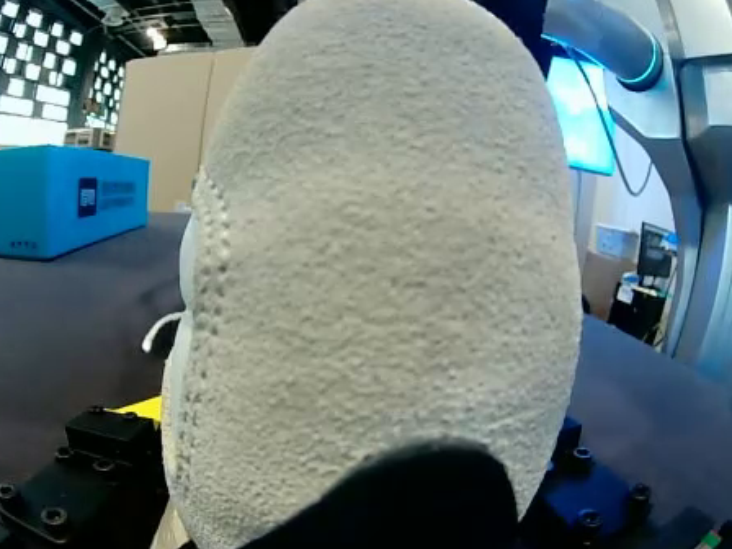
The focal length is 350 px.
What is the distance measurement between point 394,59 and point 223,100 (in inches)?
100.48

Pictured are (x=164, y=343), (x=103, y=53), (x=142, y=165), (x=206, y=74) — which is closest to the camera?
(x=164, y=343)

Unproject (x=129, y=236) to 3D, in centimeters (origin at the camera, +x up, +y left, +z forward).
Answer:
(6.2, 39.0, 47.6)

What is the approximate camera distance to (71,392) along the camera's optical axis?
0.362 ft

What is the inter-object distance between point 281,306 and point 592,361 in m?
0.275

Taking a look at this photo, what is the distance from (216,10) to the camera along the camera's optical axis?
4182 mm

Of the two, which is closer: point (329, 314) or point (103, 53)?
point (329, 314)

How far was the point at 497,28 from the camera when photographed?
0.049 m

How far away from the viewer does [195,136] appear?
2.095 metres

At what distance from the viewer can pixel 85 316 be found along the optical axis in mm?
186

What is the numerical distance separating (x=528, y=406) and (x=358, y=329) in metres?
0.031

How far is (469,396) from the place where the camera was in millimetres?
46

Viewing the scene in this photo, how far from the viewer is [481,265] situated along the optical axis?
48 mm

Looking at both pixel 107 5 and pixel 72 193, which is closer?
pixel 72 193

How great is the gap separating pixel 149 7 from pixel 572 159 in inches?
262.68

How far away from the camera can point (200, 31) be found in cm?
475.7

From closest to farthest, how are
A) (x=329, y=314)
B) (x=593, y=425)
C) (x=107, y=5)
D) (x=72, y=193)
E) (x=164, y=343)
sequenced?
(x=329, y=314) < (x=593, y=425) < (x=164, y=343) < (x=72, y=193) < (x=107, y=5)

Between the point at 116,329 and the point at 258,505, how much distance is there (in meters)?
0.202

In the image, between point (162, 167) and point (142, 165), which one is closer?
point (142, 165)

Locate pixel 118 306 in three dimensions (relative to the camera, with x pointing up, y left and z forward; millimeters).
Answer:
(-26, 188, 215)

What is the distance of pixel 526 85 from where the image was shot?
5.1 centimetres

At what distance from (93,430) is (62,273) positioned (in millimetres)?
323

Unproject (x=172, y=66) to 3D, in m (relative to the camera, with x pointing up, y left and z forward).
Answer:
(1.565, 1.403, 1.935)
